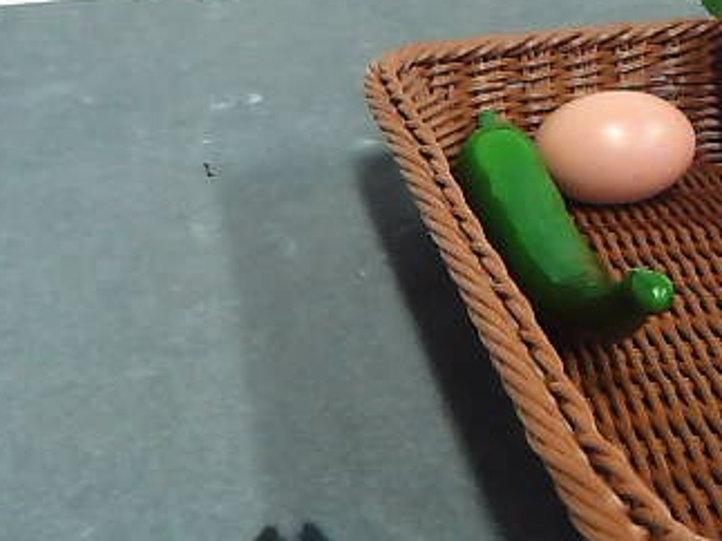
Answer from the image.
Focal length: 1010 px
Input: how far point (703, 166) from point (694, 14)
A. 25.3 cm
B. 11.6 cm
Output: A
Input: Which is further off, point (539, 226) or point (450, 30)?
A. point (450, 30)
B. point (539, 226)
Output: A
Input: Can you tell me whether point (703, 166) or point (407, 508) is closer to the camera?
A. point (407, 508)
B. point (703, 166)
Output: A
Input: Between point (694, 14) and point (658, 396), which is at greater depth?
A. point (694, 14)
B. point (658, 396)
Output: A
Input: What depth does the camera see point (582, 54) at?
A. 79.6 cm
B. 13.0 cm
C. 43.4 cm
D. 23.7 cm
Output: C
